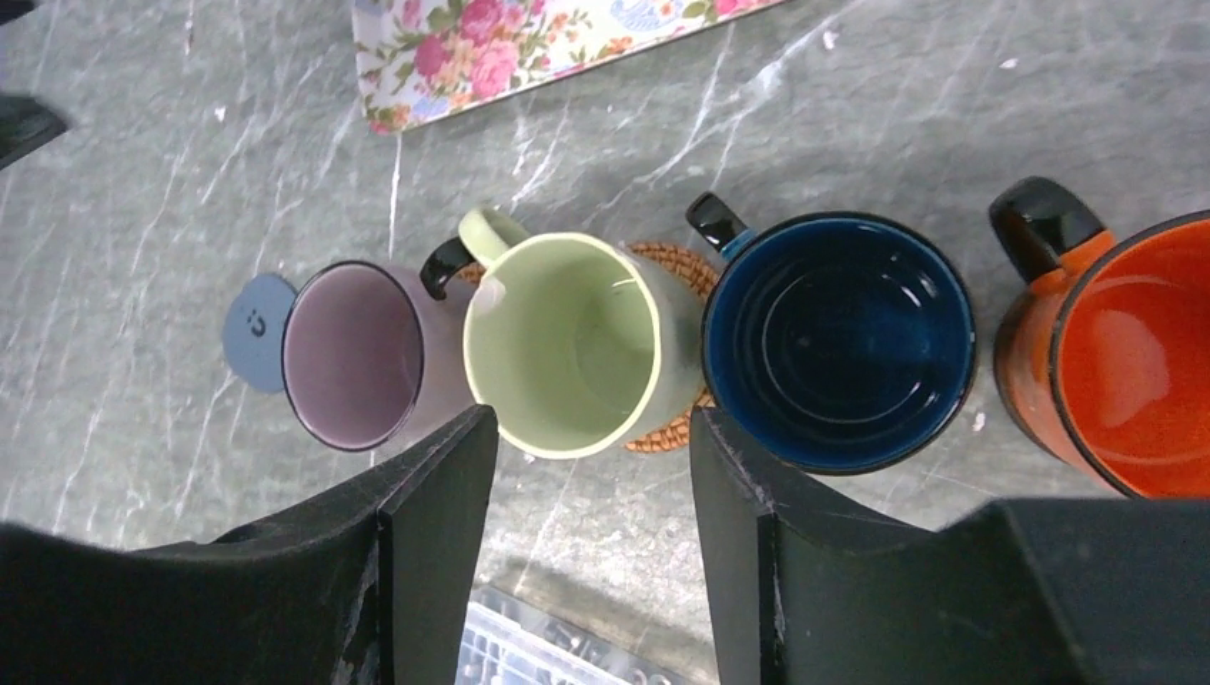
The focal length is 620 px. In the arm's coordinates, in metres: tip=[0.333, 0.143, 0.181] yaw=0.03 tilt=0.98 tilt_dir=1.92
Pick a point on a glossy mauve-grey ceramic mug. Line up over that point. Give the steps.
Glossy mauve-grey ceramic mug: at (371, 341)
Spot straight below the gripper: (754, 390)
Gap right in the image ≈ -0.197 m
Gap up in the image ≈ 0.025 m
Image right, in the arm's axes = (cos(yaw), sin(yaw)) = (cos(0.03), sin(0.03)) = (1.000, 0.030)
Image up, in the arm's axes = (-sin(yaw), cos(yaw)) = (-0.030, 1.000)
Move = gap right * image right + gap up * image up = -0.197 * (1.000, 0.030) + 0.025 * (-0.030, 1.000) = (-0.198, 0.019) m
New position = tip + move = (0.333, 0.143) + (-0.198, 0.019) = (0.135, 0.162) m
Length of the move = sqrt((-0.198)^2 + 0.019^2) = 0.199 m
Lined up before moving (within 0.02 m)? 0.199 >= 0.02, so no
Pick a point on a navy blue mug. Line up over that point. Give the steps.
Navy blue mug: at (838, 324)
Spot straight below the gripper: (754, 390)
Gap right in the image ≈ 0.040 m
Gap up in the image ≈ 0.031 m
Image right, in the arm's axes = (cos(yaw), sin(yaw)) = (cos(0.03), sin(0.03)) = (1.000, 0.030)
Image up, in the arm's axes = (-sin(yaw), cos(yaw)) = (-0.030, 1.000)
Move = gap right * image right + gap up * image up = 0.040 * (1.000, 0.030) + 0.031 * (-0.030, 1.000) = (0.039, 0.032) m
New position = tip + move = (0.333, 0.143) + (0.039, 0.032) = (0.372, 0.175) m
Length of the move = sqrt(0.039^2 + 0.032^2) = 0.050 m
Lined up before moving (within 0.02 m)? 0.050 >= 0.02, so no
